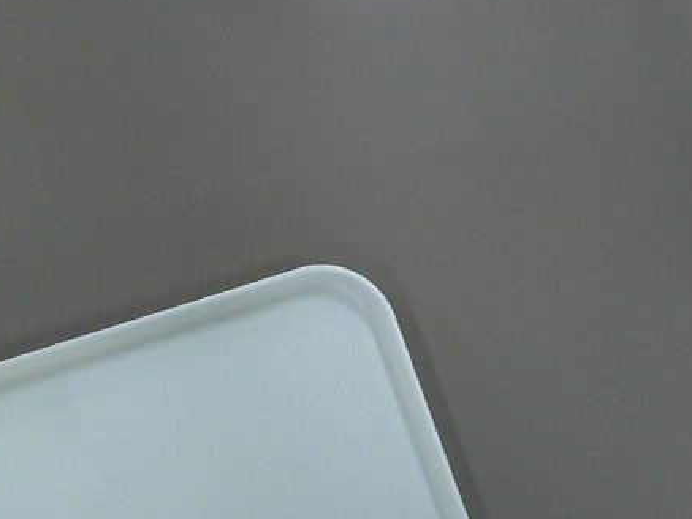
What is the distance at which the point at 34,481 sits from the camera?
31.3 centimetres

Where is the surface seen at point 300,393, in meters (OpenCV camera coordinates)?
(-0.021, 0.061, 0.336)

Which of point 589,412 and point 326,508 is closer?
point 326,508

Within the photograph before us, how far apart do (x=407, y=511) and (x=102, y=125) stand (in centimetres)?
22.6

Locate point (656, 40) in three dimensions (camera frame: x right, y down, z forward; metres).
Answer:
(0.168, -0.118, 0.399)

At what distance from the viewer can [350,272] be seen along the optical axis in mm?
343

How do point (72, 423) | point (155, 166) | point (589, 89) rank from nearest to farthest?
point (72, 423) < point (155, 166) < point (589, 89)

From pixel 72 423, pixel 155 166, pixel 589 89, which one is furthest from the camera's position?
pixel 589 89

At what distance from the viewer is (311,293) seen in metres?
0.344

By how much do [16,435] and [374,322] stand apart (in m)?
0.164

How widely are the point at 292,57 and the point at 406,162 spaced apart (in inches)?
2.97

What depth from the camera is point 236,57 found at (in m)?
0.360

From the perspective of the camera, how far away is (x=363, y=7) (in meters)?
0.375

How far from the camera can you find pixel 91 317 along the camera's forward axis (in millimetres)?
329

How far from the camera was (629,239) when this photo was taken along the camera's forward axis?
375mm

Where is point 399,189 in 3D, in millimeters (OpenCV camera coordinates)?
(26, -34, 361)

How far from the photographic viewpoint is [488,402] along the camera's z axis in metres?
0.349

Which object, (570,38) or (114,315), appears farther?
(570,38)

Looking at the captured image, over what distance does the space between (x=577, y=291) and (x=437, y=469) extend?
113mm

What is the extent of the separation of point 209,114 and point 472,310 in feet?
0.515

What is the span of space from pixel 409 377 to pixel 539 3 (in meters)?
0.210

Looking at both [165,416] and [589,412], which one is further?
[589,412]

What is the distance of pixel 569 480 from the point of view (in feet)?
1.142
